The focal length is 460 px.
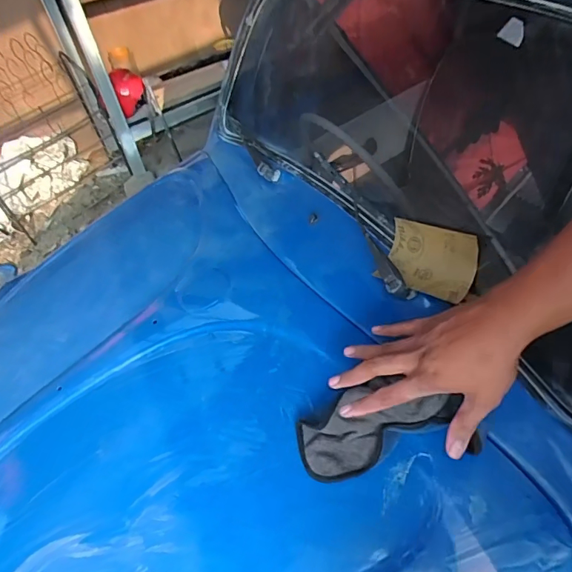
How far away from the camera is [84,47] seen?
2118mm

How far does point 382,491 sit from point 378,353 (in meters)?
0.165

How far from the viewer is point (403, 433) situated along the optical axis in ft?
1.859

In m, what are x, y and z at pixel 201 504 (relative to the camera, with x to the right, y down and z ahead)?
(-0.108, 0.277, 0.583)

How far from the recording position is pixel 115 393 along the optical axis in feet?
2.282

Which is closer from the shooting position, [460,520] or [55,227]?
[460,520]

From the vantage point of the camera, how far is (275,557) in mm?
538

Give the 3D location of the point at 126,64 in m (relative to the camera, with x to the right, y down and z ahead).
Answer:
(-0.873, -1.209, 2.508)

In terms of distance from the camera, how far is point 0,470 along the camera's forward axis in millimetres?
688

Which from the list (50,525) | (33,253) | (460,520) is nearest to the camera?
(460,520)

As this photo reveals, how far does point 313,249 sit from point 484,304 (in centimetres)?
34.8

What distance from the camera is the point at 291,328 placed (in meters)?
0.687

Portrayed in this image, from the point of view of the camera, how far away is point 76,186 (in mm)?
2613

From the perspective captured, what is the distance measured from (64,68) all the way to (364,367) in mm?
2355

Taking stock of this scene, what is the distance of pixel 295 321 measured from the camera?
690 millimetres

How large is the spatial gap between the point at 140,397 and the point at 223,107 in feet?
2.465

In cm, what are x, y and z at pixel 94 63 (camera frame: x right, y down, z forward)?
(-89.8, -104.4, 215.1)

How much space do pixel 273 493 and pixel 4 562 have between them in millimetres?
378

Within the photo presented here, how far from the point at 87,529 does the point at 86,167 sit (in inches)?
96.49

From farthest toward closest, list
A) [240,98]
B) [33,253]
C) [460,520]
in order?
1. [33,253]
2. [240,98]
3. [460,520]

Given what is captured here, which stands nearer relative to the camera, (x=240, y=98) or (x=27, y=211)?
(x=240, y=98)

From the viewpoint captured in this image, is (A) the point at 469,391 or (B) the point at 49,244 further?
(B) the point at 49,244

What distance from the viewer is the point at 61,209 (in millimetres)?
2567
